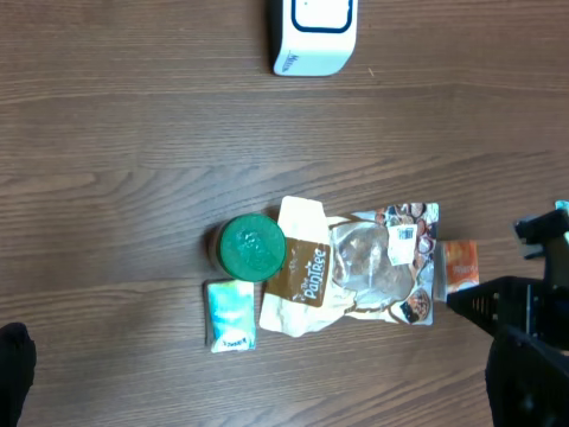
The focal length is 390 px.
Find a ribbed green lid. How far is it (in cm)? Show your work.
Pixel: (250, 242)
Endpoints: (218, 247), (285, 247)
Apparent size = 285 - 218 = 67 px
Real size ≈ 6.4 cm
Depth = focal length × real size / apparent size = 390 × 6.4 / 67 = 37.3 cm
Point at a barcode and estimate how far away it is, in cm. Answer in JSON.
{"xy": [406, 231], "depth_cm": 47.9}
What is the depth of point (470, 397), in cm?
50.2
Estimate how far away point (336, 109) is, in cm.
49.8
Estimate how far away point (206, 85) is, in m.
0.464
